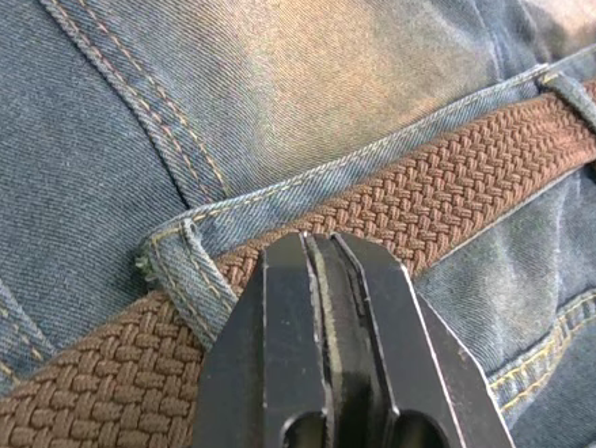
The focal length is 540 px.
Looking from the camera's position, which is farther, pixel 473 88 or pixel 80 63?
pixel 473 88

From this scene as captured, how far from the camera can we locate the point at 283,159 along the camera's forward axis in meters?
0.135

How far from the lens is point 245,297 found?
0.226 ft

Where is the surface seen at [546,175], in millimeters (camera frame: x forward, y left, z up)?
(152, -69, 13)

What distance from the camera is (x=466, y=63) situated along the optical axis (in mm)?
179

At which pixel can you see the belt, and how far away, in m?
(416, 189), 0.131 m

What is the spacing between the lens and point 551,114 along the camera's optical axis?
171 mm

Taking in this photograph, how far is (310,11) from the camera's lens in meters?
0.160

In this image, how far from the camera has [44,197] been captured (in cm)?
10.4

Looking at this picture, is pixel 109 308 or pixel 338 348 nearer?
pixel 338 348

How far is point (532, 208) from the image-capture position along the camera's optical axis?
0.524ft

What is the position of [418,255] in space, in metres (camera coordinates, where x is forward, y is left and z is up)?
(0.116, -0.026, -0.007)

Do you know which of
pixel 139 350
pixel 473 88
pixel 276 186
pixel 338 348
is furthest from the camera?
pixel 473 88

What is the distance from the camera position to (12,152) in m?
0.104

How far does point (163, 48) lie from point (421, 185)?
0.235 feet

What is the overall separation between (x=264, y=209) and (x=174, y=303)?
3.4 centimetres

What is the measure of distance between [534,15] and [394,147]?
0.111m

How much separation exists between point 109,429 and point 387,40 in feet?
0.451
